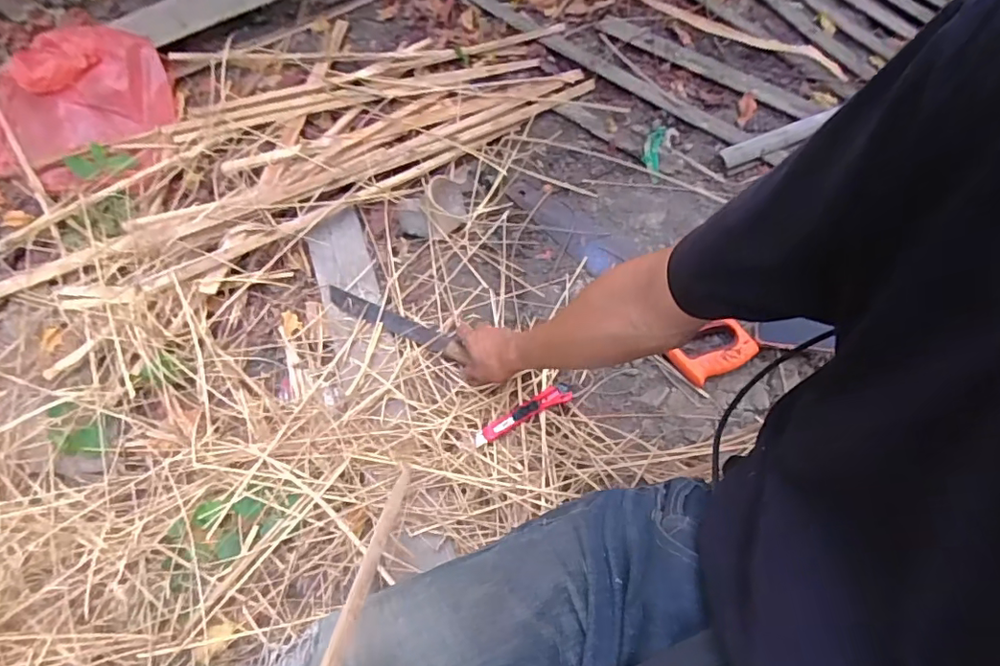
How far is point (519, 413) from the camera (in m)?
0.791
